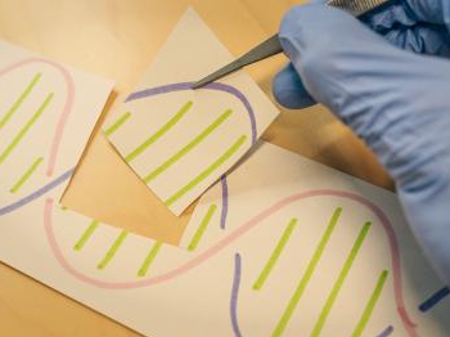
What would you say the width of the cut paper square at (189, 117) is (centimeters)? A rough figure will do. I'd put it at 6 cm.
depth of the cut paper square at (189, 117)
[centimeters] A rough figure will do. The depth is 37 cm.
